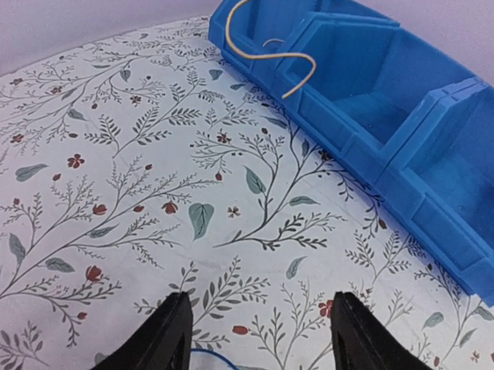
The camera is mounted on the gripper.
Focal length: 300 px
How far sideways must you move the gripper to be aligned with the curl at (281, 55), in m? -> Right by 0.020 meters
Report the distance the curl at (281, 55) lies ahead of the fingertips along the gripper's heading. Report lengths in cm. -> 25.2 centimeters
